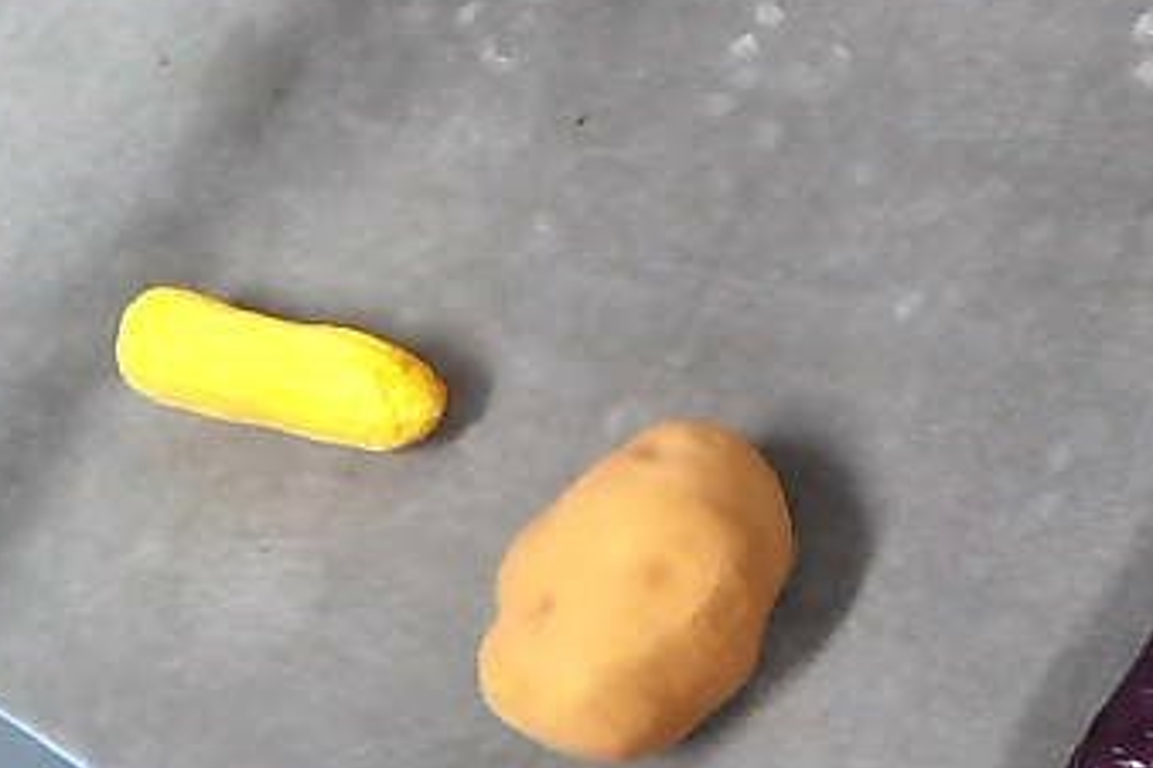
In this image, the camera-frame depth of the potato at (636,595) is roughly 36.3 centimetres.
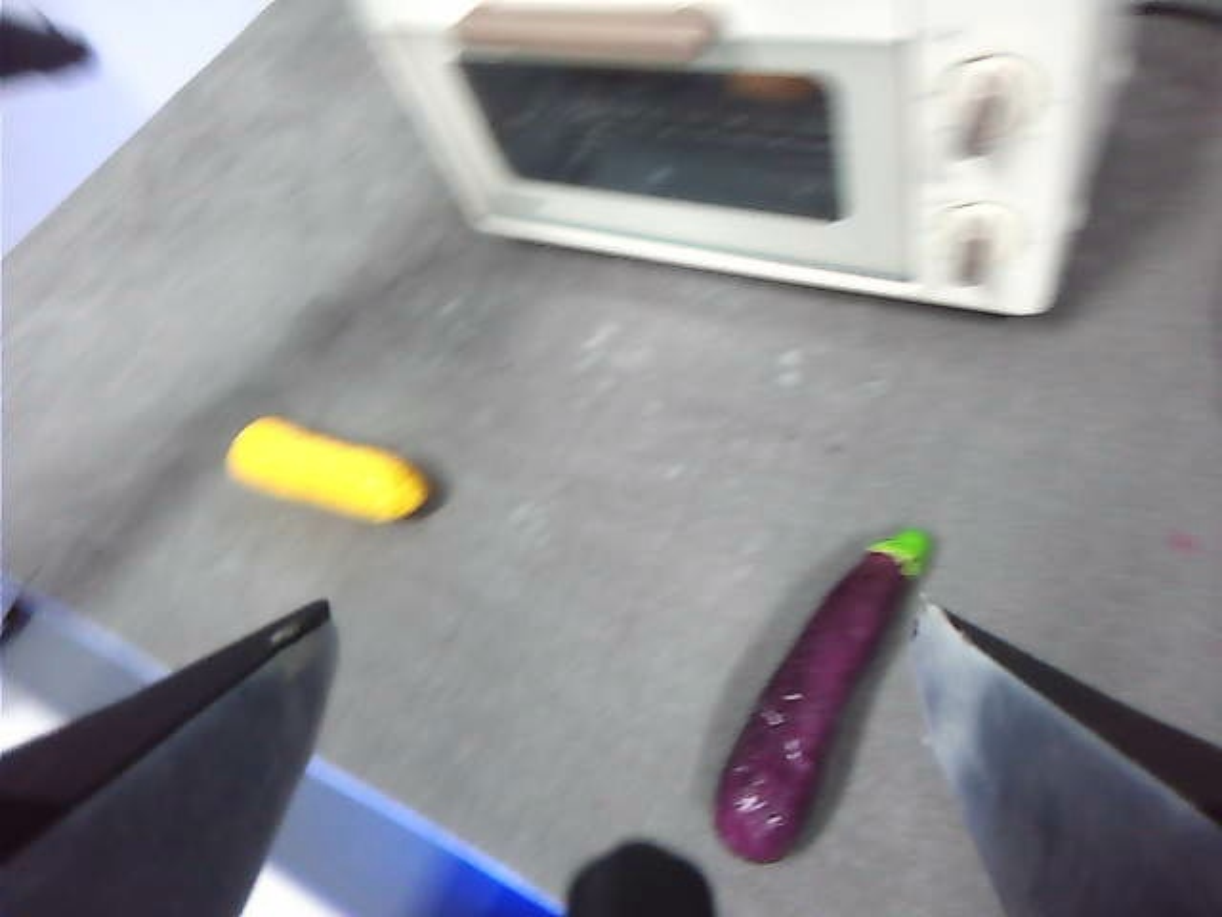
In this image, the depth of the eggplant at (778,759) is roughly 34.0 centimetres.
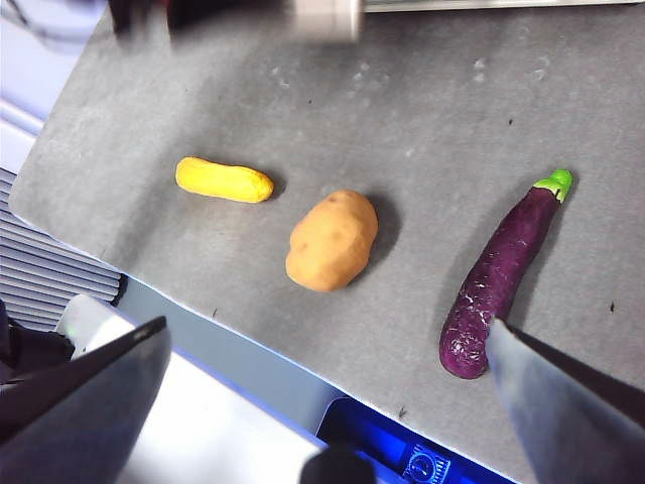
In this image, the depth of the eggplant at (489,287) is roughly 30.7 centimetres.
